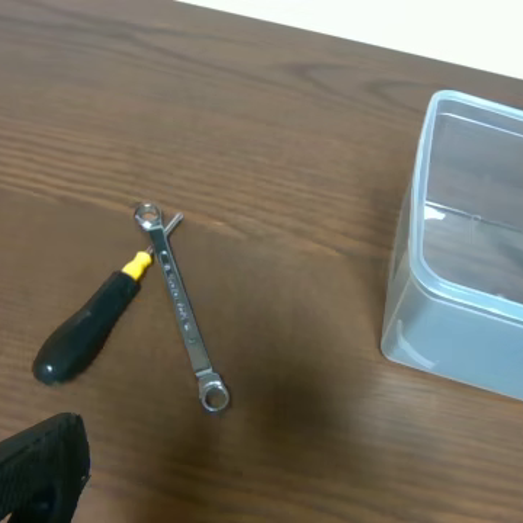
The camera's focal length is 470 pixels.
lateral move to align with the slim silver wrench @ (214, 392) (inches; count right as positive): -2
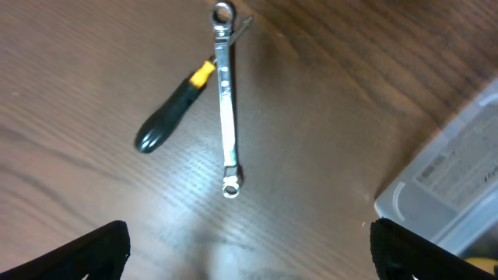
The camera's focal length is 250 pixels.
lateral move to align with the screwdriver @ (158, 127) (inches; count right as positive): -3
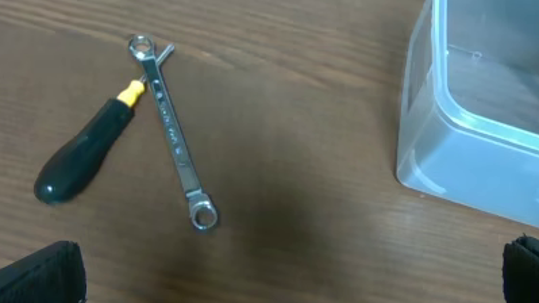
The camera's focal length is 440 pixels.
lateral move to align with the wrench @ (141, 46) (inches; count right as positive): -5
